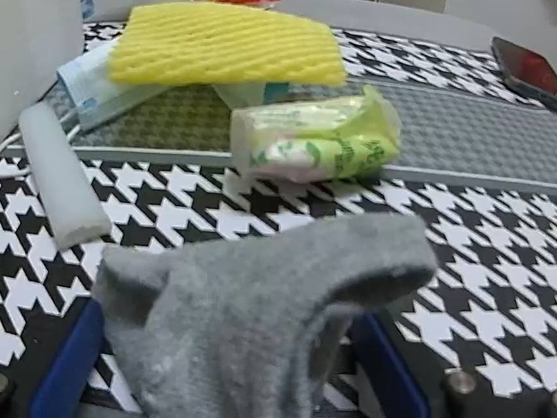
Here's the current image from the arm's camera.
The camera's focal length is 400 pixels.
Q: i wonder if the green packet is wider than 0.6 inches
A: Yes.
Q: Which of these two is further from the camera: the green packet, the blue face mask?
A: The blue face mask.
Q: Which of these is closer to the viewer: the yellow sponge or the grey sock?
A: The grey sock.
